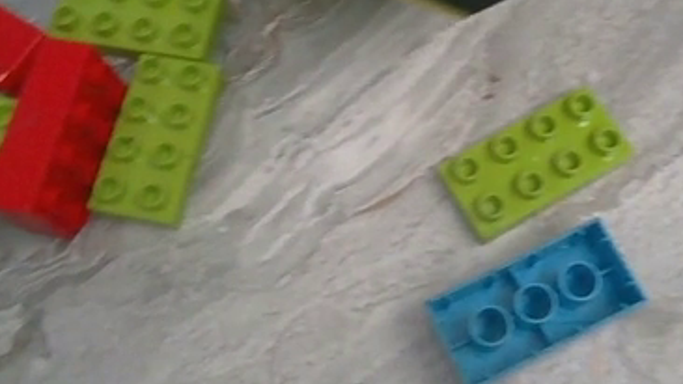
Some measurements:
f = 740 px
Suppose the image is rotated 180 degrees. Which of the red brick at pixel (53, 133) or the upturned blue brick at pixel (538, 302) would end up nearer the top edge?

The upturned blue brick.

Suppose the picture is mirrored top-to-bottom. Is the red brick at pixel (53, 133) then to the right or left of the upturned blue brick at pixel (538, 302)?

Left.

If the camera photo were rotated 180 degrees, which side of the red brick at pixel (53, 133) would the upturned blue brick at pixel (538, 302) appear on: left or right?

Left.

